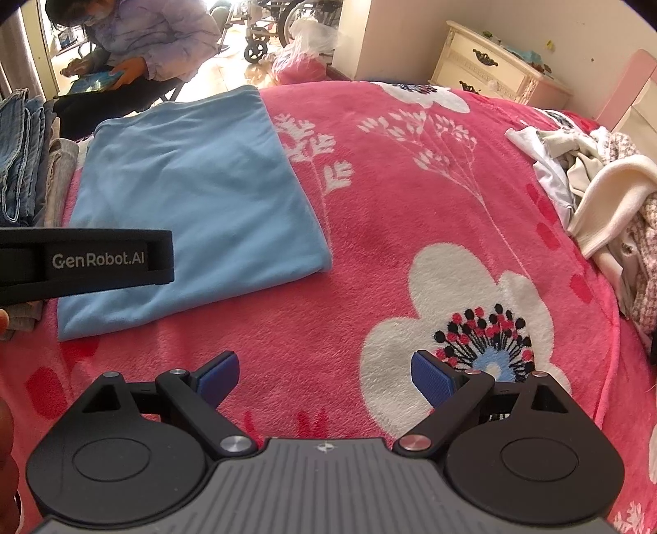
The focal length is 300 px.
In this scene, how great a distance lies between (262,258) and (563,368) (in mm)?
313

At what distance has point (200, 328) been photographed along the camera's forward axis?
0.218 m

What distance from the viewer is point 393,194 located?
31.2cm

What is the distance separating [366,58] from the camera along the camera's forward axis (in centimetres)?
124.9

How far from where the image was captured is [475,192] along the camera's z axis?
344 millimetres

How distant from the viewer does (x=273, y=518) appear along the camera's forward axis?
36mm

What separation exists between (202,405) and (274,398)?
0.145m

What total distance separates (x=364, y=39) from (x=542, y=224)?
1360mm

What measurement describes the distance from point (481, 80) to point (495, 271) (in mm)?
1251

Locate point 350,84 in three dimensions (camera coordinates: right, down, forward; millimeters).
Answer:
(39, -329, 437)

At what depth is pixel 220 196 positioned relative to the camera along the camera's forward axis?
10.43 inches

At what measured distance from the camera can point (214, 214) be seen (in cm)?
25.5

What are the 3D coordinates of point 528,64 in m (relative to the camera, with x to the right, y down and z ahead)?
(0.820, -0.885, 0.807)

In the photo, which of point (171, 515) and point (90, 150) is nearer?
point (171, 515)

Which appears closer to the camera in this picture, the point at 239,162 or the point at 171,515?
the point at 171,515

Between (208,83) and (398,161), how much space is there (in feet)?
5.638

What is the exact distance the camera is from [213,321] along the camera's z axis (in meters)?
0.223

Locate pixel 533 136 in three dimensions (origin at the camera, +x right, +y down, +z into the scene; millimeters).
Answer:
(398, -278, 444)

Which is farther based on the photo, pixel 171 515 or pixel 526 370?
pixel 526 370

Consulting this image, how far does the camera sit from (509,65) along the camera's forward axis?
84.7 cm

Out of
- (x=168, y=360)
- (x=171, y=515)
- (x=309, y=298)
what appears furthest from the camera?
(x=309, y=298)

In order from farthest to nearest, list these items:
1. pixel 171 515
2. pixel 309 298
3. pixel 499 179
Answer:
pixel 499 179 → pixel 309 298 → pixel 171 515

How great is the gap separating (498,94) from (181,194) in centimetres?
132.9
